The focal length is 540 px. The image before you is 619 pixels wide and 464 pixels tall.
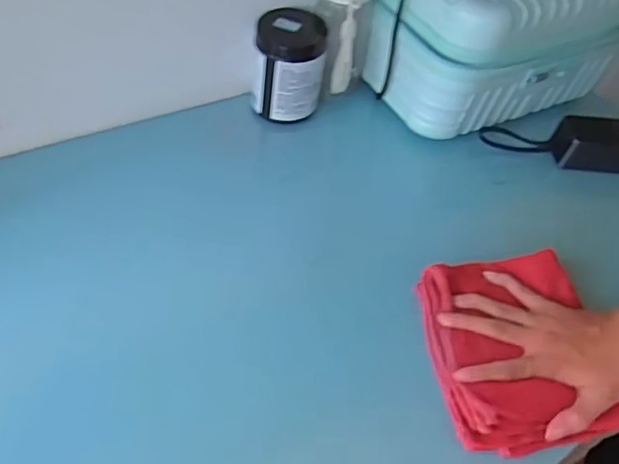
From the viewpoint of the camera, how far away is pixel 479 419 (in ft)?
1.608

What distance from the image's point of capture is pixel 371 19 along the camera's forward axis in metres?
0.673

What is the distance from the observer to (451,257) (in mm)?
766

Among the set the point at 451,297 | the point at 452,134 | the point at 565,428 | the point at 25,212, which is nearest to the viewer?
the point at 565,428

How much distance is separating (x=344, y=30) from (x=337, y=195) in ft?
0.708

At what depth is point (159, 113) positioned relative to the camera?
690 mm

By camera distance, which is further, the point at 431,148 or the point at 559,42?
the point at 431,148

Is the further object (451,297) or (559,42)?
(559,42)

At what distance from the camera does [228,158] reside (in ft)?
2.334

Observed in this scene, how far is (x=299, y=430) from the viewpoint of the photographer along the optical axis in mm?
795

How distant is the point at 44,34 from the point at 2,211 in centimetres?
21.4

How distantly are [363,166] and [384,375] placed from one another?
310mm

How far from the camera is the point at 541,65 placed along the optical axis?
64.6 centimetres

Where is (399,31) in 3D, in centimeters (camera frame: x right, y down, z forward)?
(10.4, -23.8, 64.8)

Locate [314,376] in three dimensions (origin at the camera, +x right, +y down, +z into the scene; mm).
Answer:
(4, 212, 808)

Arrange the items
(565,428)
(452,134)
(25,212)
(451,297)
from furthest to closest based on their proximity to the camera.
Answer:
(452,134)
(25,212)
(451,297)
(565,428)

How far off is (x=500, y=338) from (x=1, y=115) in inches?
23.59

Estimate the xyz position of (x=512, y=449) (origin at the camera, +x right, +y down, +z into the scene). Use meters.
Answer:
(0.169, 0.184, 0.491)

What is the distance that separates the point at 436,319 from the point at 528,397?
0.099 meters

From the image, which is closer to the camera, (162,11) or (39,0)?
(39,0)

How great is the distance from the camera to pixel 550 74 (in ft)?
2.203

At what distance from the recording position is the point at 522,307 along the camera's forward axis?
55.4 cm

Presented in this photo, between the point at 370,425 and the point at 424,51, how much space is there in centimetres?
52.1
